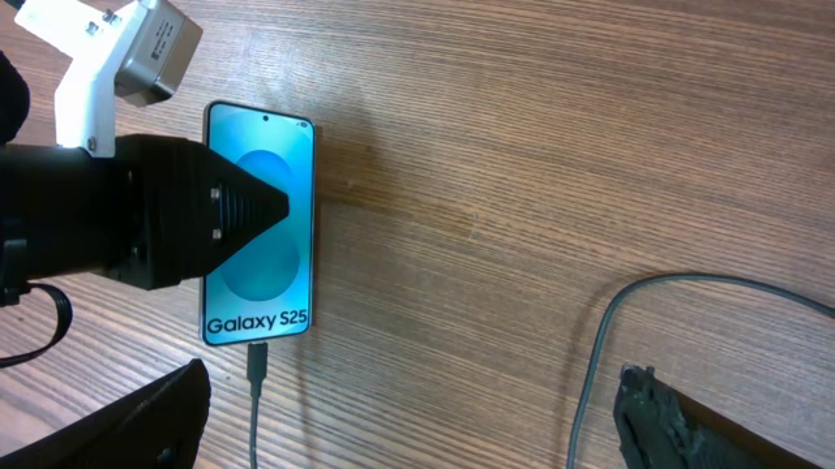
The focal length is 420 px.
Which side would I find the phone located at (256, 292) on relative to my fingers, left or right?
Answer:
Looks like left.
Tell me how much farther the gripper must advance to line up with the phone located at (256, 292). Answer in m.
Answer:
Roughly 0.150 m.
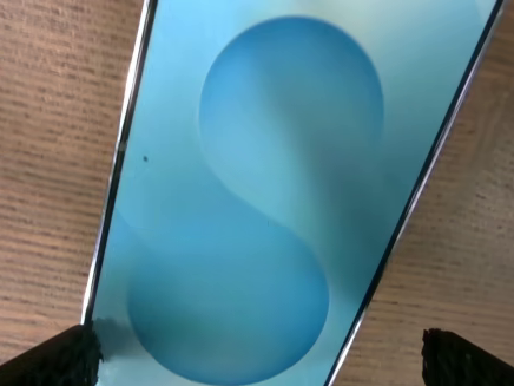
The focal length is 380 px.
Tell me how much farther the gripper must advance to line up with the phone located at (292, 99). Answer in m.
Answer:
Roughly 0.016 m.
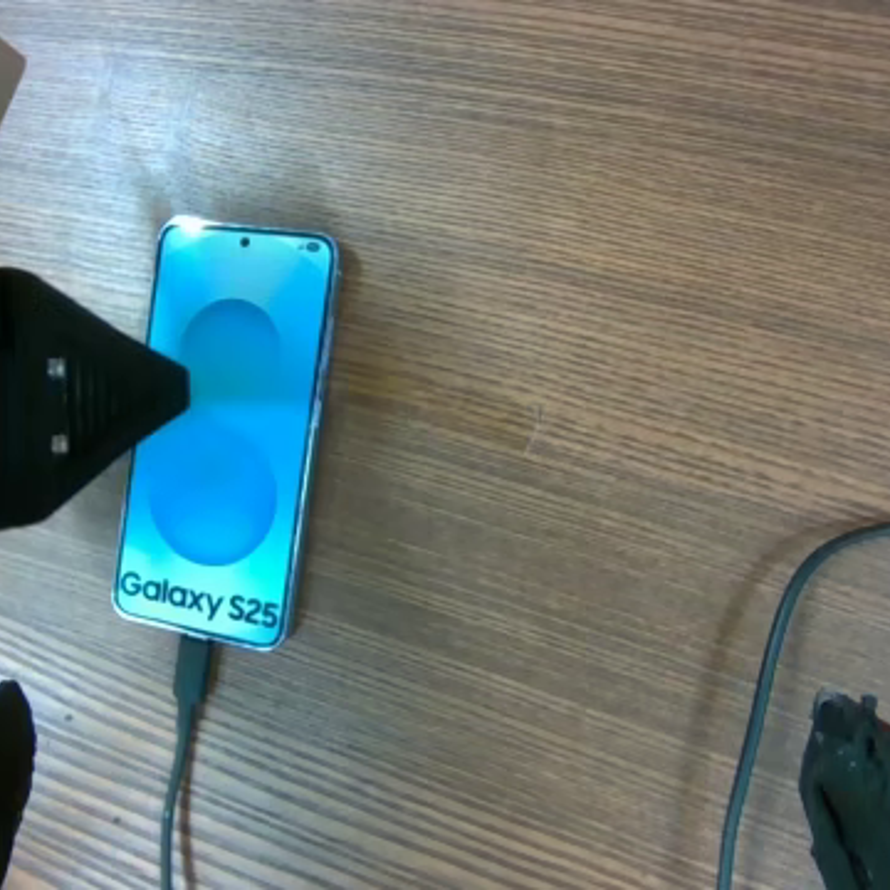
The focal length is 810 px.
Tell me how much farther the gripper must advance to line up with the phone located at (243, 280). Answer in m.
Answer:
Roughly 0.206 m.
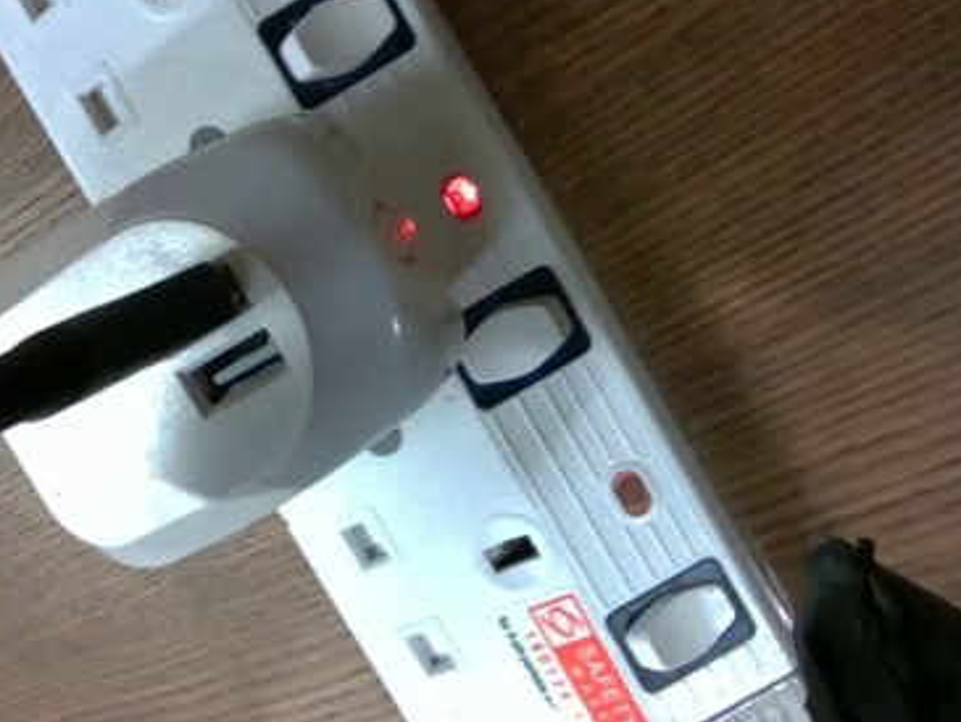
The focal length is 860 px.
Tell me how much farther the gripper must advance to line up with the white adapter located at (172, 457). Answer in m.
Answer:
Roughly 0.020 m.
